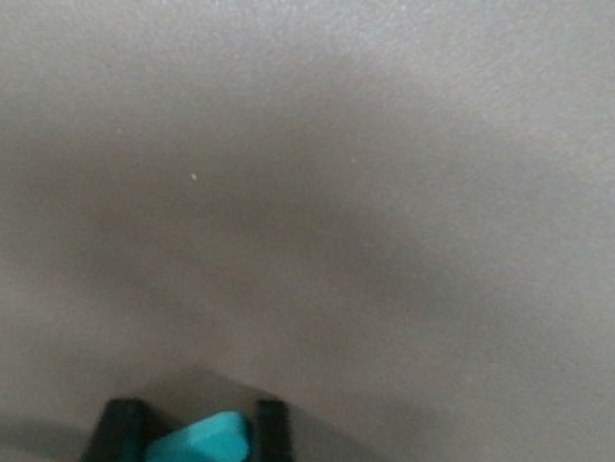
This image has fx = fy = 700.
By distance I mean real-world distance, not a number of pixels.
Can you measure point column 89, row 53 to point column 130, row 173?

2.6 centimetres.

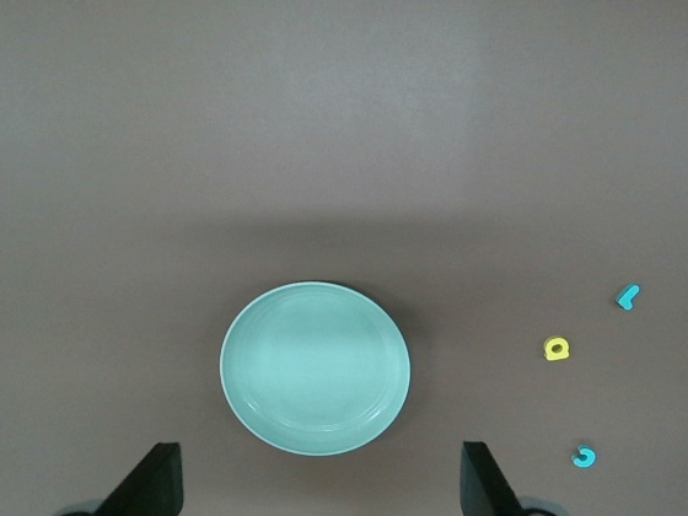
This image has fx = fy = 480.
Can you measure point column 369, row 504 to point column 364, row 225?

33.3 centimetres.

